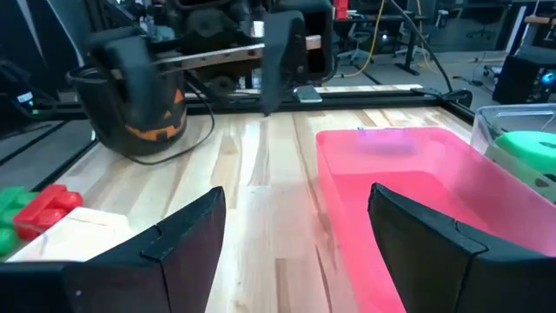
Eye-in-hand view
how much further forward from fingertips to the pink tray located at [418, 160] around 0.283 metres
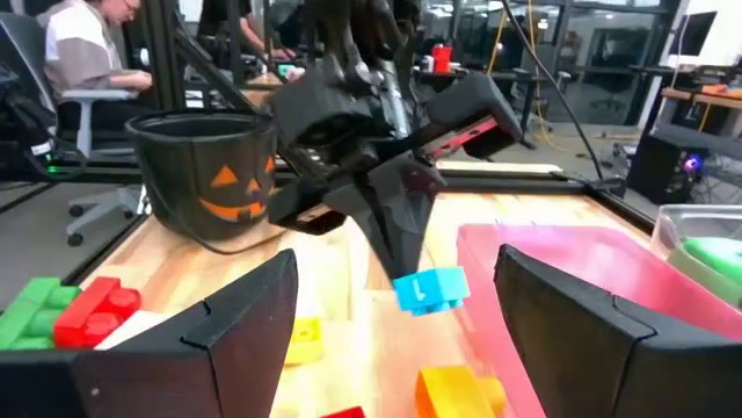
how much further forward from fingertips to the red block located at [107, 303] around 0.165 metres
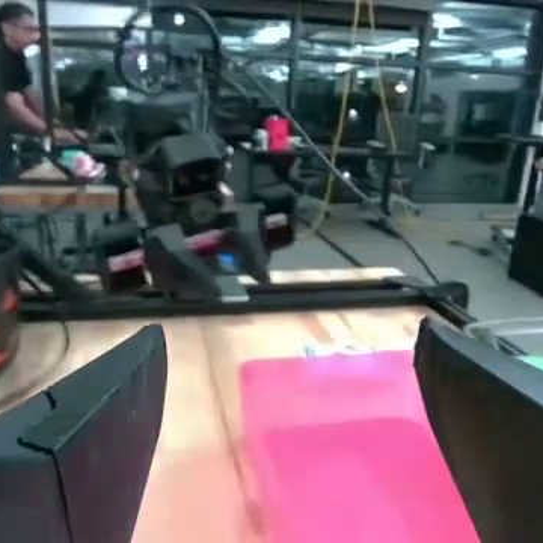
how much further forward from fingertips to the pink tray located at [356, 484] around 0.202 metres
